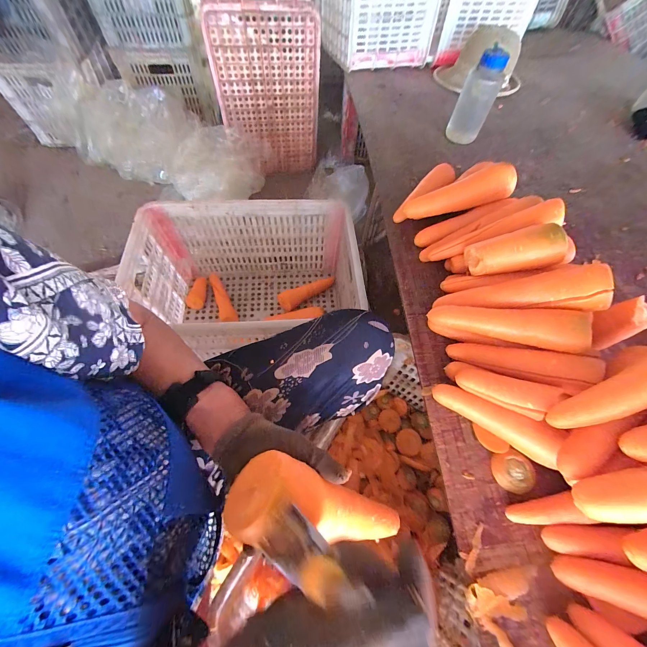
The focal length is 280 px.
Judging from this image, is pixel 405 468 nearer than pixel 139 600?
No

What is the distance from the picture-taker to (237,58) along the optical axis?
33.03 inches

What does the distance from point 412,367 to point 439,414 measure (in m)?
0.194

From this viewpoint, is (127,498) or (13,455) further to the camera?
(127,498)

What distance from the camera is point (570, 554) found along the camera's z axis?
1.050 ft

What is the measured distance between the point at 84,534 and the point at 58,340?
0.138 meters

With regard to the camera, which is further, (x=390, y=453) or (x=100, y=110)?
(x=100, y=110)

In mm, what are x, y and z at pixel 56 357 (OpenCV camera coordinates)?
(-196, 25, 203)

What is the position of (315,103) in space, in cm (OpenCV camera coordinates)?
(-2.9, -76.5, 95.9)

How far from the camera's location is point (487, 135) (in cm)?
72.8

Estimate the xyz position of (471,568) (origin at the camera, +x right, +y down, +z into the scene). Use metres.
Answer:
(0.173, 0.287, 0.323)

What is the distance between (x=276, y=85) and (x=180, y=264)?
2.189ft

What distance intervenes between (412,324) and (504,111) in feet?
2.607

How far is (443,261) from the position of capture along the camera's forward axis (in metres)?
0.521

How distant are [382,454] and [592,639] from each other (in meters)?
0.393

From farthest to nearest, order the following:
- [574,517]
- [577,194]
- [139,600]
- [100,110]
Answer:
[100,110] → [577,194] → [574,517] → [139,600]

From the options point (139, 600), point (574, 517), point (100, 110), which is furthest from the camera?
point (100, 110)

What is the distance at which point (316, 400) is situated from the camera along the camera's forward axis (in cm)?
35.8

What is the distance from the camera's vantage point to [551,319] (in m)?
0.373

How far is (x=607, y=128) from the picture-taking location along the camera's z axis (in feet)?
2.596

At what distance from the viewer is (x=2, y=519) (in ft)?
0.502

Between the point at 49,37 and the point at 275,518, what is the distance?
4.952 feet

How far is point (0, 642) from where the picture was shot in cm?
15.4
